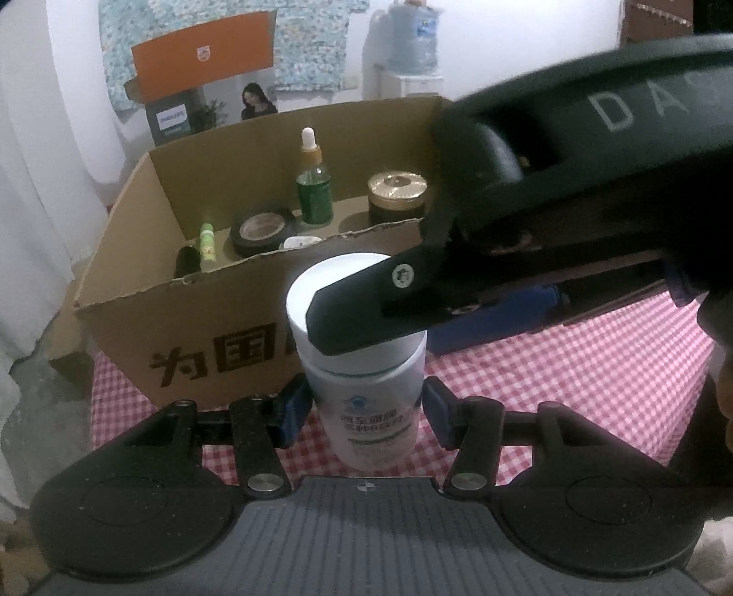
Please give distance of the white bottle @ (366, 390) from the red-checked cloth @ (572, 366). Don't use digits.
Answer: Nineteen centimetres.
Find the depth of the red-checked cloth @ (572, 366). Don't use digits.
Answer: Twenty-two centimetres.
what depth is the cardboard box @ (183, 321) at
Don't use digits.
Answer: Fourteen centimetres.
